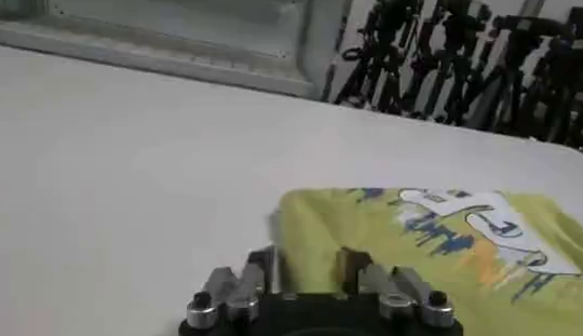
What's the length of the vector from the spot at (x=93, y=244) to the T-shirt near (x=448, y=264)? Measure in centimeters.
24.4
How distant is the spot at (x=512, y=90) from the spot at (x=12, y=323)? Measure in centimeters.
159.8
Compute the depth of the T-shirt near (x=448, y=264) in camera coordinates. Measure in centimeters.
26.4
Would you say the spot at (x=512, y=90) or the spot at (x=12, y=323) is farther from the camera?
spot at (x=512, y=90)
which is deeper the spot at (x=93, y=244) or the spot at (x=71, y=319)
spot at (x=93, y=244)
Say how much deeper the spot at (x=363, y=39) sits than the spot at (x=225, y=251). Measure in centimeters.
120.9
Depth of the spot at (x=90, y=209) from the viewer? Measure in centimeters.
24.5
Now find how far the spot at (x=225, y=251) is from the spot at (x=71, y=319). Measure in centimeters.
9.3
